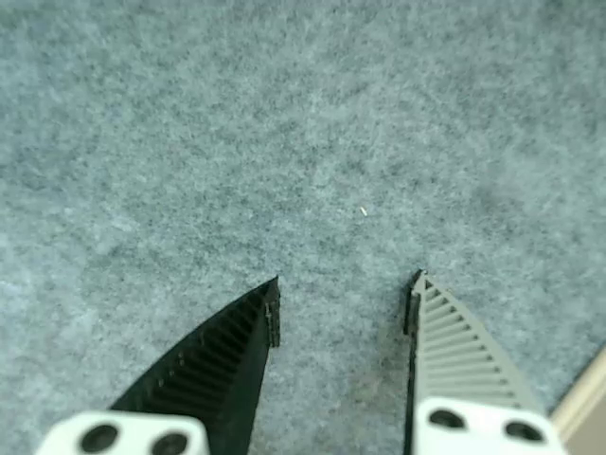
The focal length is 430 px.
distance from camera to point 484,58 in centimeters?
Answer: 11.5cm
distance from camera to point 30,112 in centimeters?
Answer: 11.5cm
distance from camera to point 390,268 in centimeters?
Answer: 12.5cm
